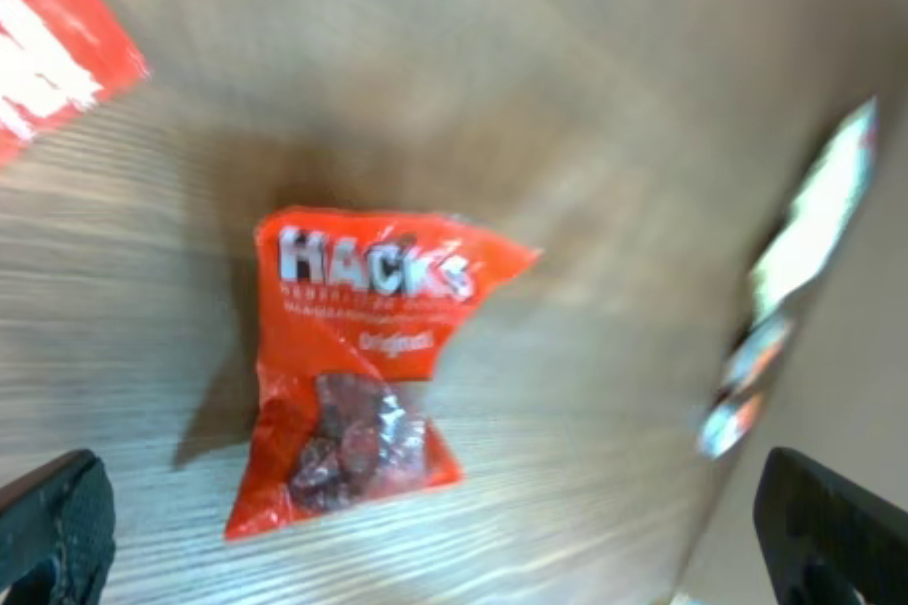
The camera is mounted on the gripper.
**Question:** For alignment with the bag at (364, 364), what lateral step should the arm take?
**Answer:** left 0.025 meters

**Question:** remaining end effector advance to the bag at (364, 364)?
**Answer:** 0.124 meters

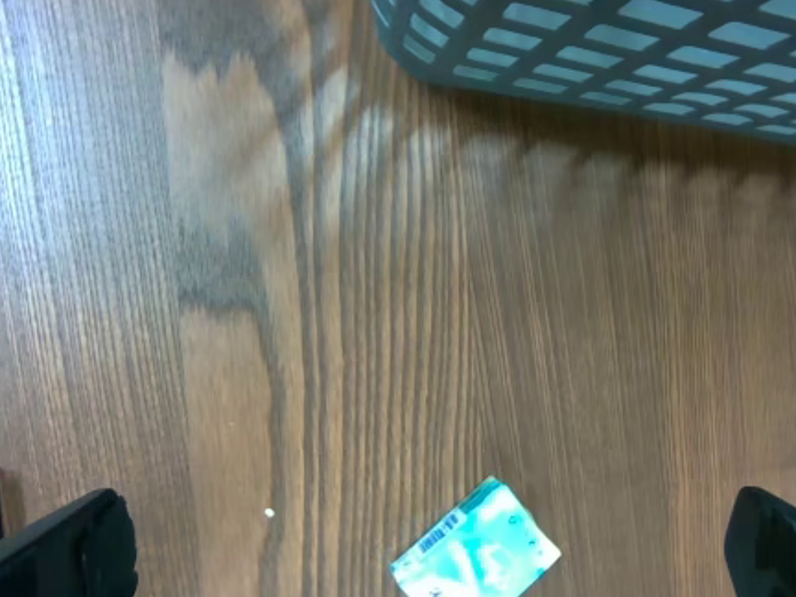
**Question:** For alignment with the small teal-and-white packet at (476, 559), what lateral step should the arm take?
**Answer:** right 0.024 meters

**Question:** remaining end effector advance to the small teal-and-white packet at (476, 559)?
**Answer:** 0.149 meters

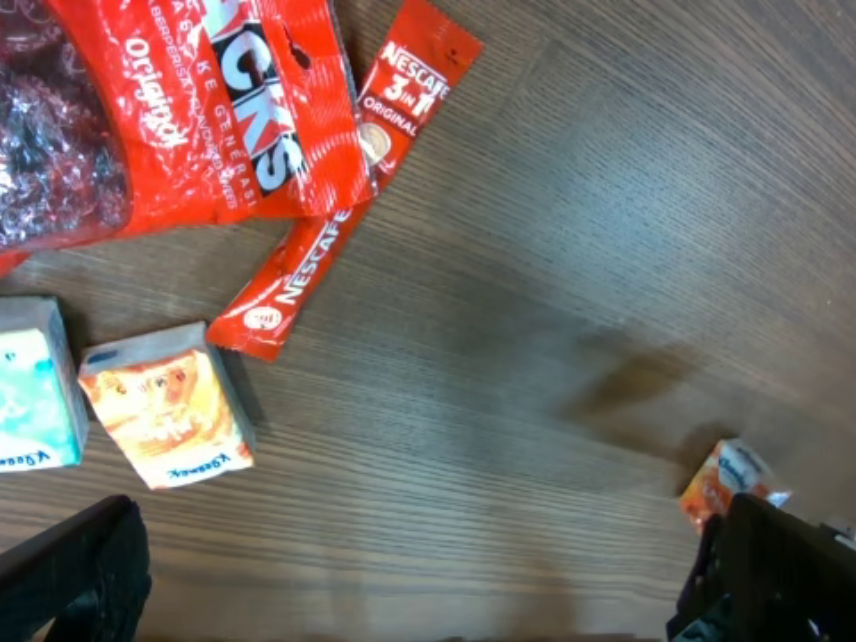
**Question:** For alignment with the red snack bag at (132, 125), what lateral step should the arm take?
**Answer:** left 0.085 meters

**Question:** remaining end effector advance to the red snack bag at (132, 125)?
**Answer:** 0.100 meters

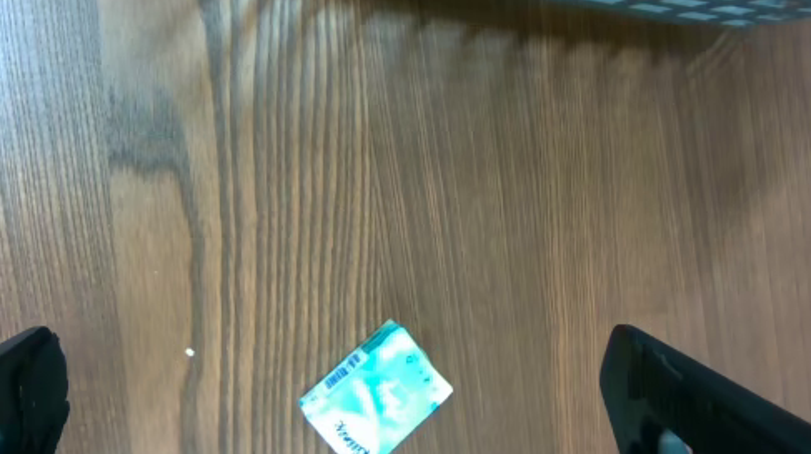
**Question:** For alignment with the green tissue packet at (373, 389), what lateral step should the arm take?
**Answer:** right 0.023 meters

**Question:** remaining end effector advance to the green tissue packet at (373, 389)?
**Answer:** 0.149 meters

